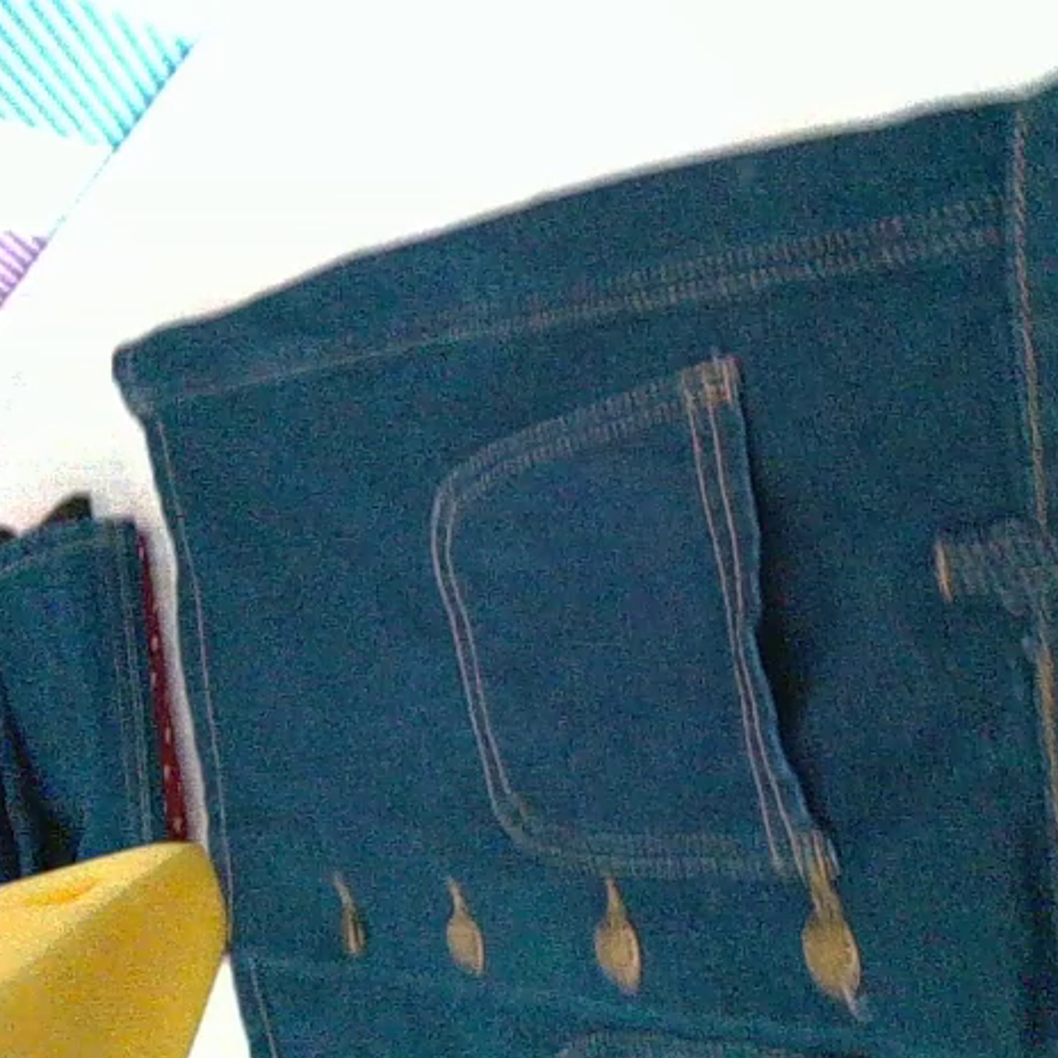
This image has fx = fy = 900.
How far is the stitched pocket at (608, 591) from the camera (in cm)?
25.9
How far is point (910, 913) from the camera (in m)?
0.21
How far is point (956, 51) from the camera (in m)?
0.20
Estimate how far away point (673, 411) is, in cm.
24.1
